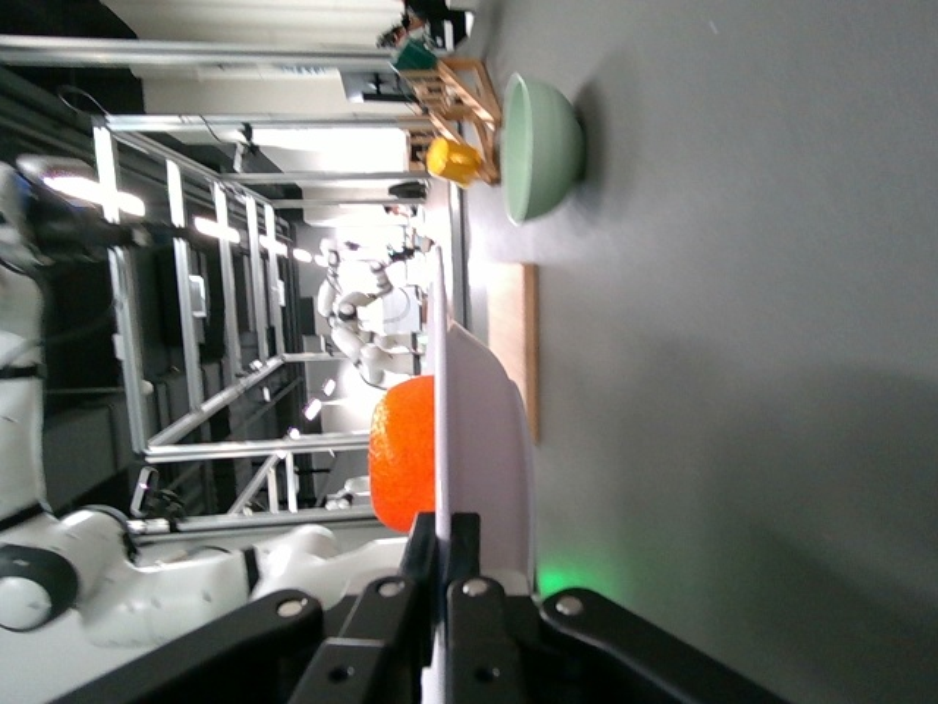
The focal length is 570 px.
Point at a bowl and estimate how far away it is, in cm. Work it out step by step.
Location: (543, 132)
Endpoints: (542, 81), (542, 214)
Size in the image = 214 - 81 = 133 px
Real size ≈ 11.4 cm
Depth = focal length · real size / size in the image = 570 · 11.4 / 133 = 48.9 cm
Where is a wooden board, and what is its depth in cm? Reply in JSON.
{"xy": [513, 282], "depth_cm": 78.5}
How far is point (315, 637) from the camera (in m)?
0.108
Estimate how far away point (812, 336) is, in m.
0.230
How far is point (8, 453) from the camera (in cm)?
75.5
